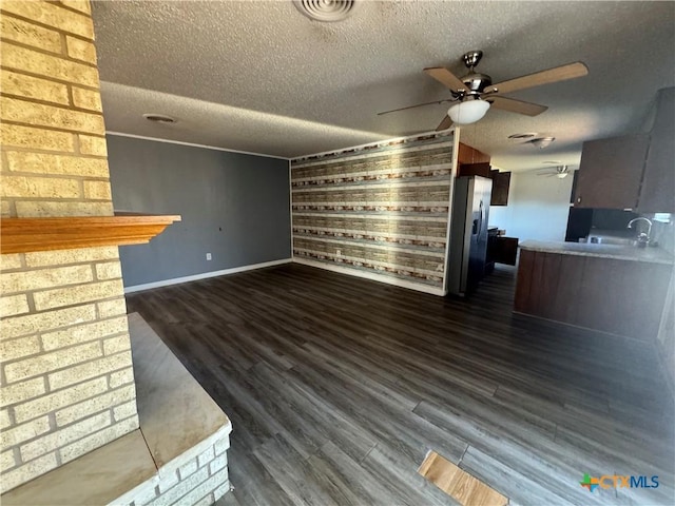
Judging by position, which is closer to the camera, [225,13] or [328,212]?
[225,13]

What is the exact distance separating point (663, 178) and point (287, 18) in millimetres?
3116

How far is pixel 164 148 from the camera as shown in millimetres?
4344

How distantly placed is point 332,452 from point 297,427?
0.96 ft

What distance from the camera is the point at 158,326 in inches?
121

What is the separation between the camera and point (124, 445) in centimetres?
121

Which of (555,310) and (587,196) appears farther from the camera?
(555,310)

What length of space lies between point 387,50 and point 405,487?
264cm

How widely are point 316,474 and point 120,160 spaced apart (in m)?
4.82

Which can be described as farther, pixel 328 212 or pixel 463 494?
pixel 328 212

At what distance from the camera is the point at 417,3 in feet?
4.61

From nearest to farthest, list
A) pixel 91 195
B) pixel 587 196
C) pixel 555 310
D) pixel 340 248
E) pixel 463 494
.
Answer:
pixel 91 195
pixel 463 494
pixel 587 196
pixel 555 310
pixel 340 248

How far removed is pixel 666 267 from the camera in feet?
8.41

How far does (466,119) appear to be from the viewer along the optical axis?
2002 mm

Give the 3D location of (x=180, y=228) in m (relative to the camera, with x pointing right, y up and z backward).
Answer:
(-2.77, 0.44, -4.68)

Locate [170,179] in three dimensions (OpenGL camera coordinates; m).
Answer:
(-2.81, 1.23, -4.46)

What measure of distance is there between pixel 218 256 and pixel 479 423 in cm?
488

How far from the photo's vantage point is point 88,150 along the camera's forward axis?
3.47ft

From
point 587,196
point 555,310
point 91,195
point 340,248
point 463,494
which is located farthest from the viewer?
point 340,248

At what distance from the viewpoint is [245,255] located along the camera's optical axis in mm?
5598

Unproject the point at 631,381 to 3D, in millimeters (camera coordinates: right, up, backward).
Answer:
(2396, -1045, -2160)

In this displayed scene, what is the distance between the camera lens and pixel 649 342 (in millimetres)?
2725

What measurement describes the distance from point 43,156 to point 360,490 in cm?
199
